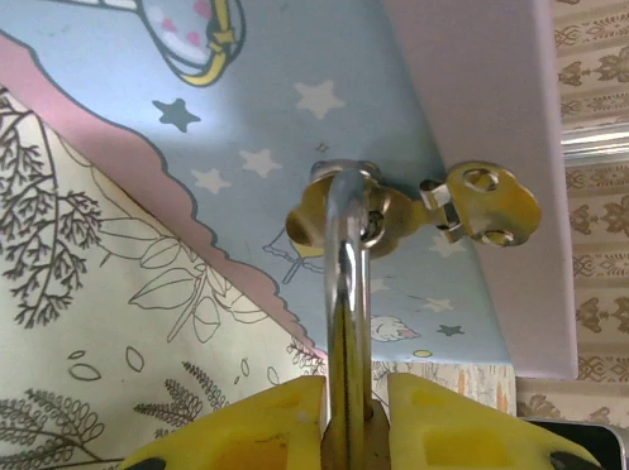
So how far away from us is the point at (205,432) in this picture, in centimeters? About 7 cm.
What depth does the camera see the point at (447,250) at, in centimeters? I'd estimate 9 cm.
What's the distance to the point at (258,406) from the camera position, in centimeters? I'd estimate 8 cm.
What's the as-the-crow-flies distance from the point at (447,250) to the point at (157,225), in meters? It's about 0.06 m.
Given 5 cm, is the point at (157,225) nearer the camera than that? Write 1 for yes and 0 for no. 0
